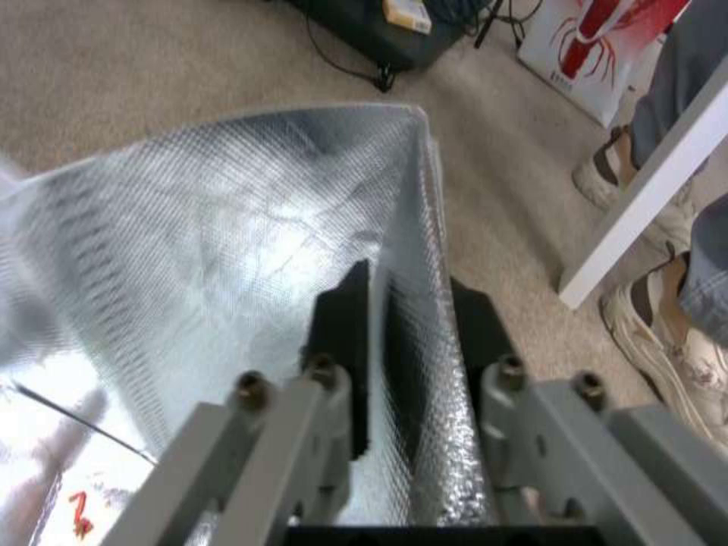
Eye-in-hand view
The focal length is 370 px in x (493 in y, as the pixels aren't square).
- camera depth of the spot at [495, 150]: 771 mm
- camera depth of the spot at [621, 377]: 515 mm
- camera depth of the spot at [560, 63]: 1014 mm
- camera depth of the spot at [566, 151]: 870 mm
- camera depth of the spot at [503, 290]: 548 mm
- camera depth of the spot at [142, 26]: 636 mm
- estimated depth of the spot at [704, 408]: 460 mm
